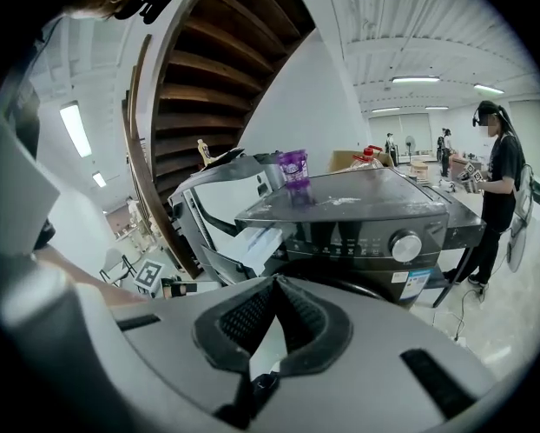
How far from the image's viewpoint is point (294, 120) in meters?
1.357

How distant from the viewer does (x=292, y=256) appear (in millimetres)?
362

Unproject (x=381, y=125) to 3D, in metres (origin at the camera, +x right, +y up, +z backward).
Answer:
(4.148, 3.405, -3.335)

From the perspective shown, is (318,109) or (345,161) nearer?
(345,161)

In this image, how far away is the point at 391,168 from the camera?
1.536 feet

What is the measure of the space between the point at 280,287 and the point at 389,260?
28.3 centimetres

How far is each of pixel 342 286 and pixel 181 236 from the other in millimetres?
1795

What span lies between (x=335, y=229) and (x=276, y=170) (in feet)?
3.676

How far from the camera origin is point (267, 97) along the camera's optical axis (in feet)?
4.388

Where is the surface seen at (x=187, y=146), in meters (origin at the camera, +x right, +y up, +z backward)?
(-0.957, 0.798, -1.281)

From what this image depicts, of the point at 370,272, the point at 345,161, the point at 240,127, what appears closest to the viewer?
the point at 370,272

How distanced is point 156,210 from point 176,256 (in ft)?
1.959

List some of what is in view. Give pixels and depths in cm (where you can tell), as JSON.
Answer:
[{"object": "person", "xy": [499, 193]}, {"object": "drawer", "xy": [247, 245]}, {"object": "purple cup", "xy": [293, 170], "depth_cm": 64.0}]

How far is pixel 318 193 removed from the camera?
17.43 inches

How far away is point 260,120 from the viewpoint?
1.536m

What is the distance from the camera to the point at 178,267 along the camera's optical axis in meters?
1.722

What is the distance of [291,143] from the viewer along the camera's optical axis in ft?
4.968

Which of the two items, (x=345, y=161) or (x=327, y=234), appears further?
(x=345, y=161)
